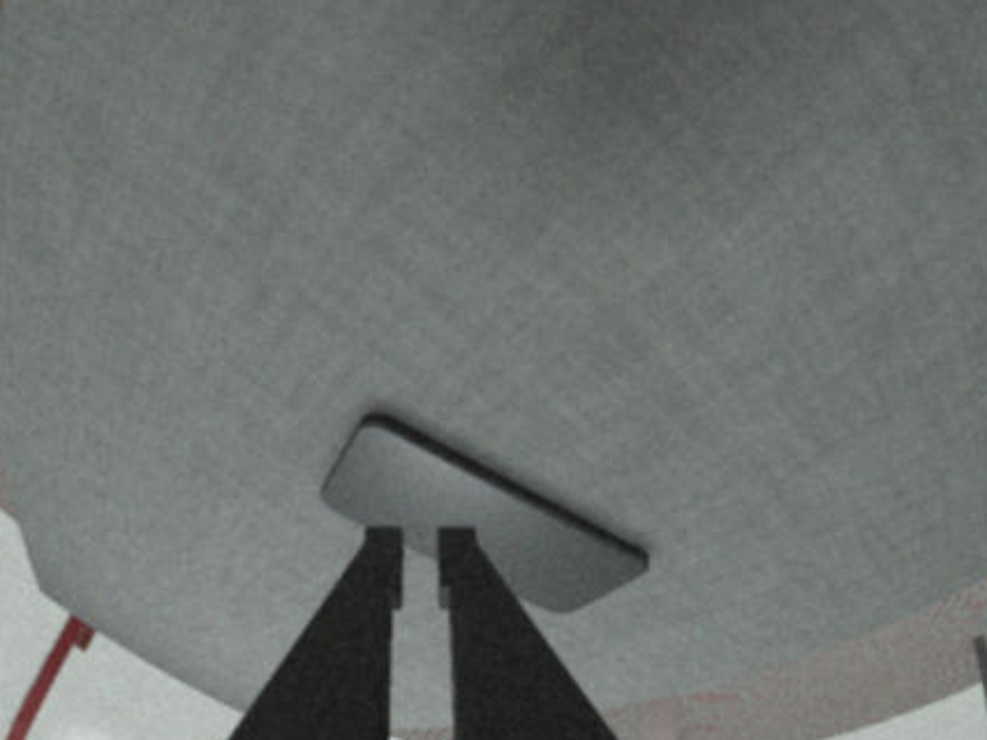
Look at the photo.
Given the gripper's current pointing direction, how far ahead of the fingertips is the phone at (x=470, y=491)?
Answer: 7.8 centimetres.
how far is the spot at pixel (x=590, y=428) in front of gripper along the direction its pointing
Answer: 7.0 centimetres.
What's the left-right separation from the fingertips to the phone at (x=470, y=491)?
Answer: Right by 2.0 centimetres.
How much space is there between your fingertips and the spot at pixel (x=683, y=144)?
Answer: 11.9 centimetres.
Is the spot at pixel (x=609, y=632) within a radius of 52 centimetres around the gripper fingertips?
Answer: Yes.
